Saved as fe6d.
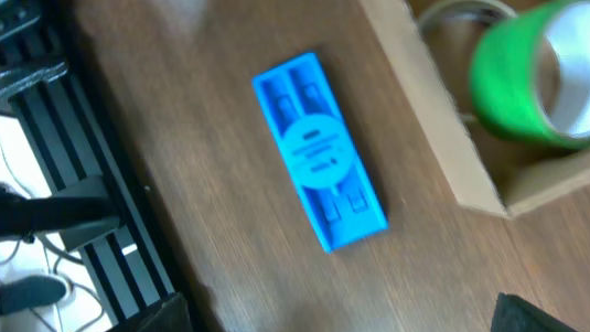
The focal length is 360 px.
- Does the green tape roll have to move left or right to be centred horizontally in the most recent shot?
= left
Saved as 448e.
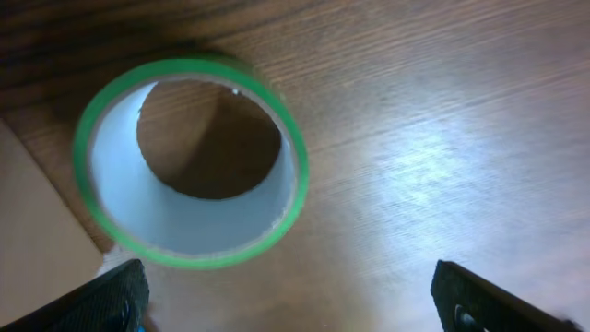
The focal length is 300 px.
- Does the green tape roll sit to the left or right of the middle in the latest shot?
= left
